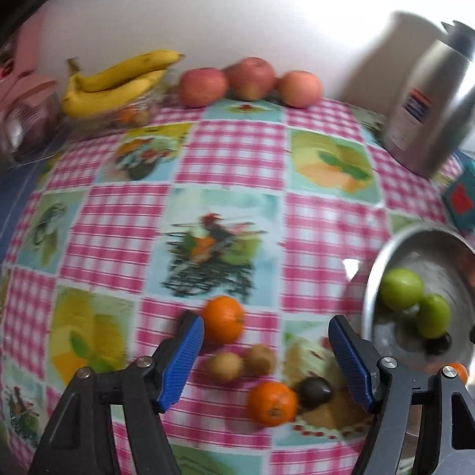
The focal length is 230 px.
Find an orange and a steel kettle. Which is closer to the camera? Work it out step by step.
Orange: at (222, 314), depth ≈ 15.0 cm
Steel kettle: at (431, 121), depth ≈ 19.4 cm
Depths: 15.0 < 19.4
Closer: orange
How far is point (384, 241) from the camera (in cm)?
22.0
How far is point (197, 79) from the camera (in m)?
0.242
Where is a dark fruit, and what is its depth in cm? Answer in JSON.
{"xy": [314, 391], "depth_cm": 14.4}
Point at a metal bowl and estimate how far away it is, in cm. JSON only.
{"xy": [449, 268], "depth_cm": 21.1}
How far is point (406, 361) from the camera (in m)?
0.173
